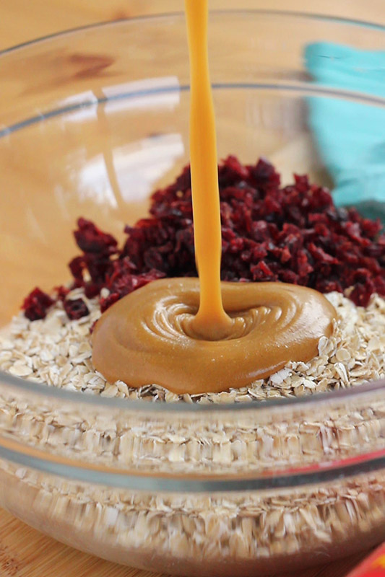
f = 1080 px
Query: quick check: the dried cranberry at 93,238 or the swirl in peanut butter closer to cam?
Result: the swirl in peanut butter
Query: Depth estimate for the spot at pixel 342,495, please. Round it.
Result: roughly 0.36 m
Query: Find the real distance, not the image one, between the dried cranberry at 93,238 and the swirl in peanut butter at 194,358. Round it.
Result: roughly 0.12 m
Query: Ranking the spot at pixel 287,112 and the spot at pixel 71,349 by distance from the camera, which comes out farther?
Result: the spot at pixel 287,112
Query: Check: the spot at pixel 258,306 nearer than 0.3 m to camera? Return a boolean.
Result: false
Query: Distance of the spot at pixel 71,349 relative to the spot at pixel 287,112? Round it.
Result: roughly 0.19 m
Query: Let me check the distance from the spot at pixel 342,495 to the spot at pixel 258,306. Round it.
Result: roughly 0.09 m
